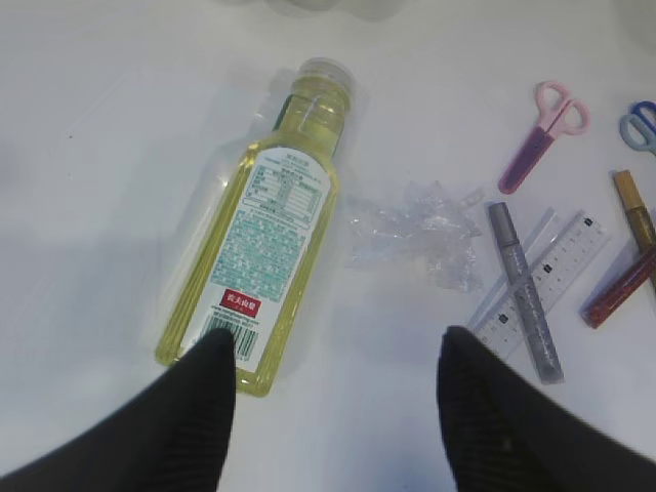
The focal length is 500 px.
Question: Which has the larger distance to the camera, the bottle @ column 268, row 241 or point column 526, row 287?
Answer: Point column 526, row 287.

Question: Give me the direct distance from point column 132, row 436 to the bottle @ column 268, row 241. (in centimetres)
Answer: Roughly 18.3 cm.

Question: Estimate how far from the lens point column 214, row 157 is. (in centimetres)
Answer: Roughly 32.7 cm.

